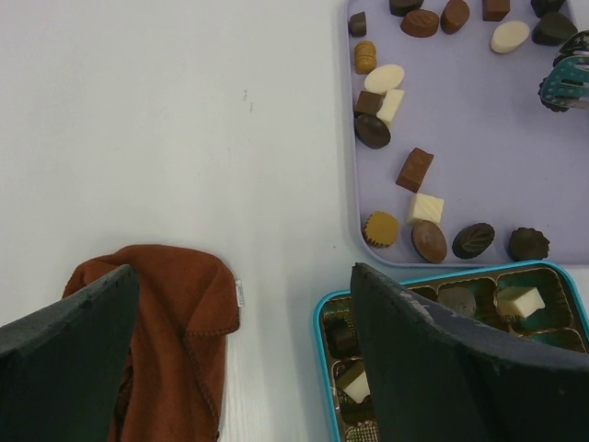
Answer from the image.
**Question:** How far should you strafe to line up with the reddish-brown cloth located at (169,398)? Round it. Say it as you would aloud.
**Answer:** Six centimetres left

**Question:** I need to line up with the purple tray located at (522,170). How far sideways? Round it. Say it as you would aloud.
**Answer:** Twenty-five centimetres right

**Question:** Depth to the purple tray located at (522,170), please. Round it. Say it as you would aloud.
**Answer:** Thirty-five centimetres

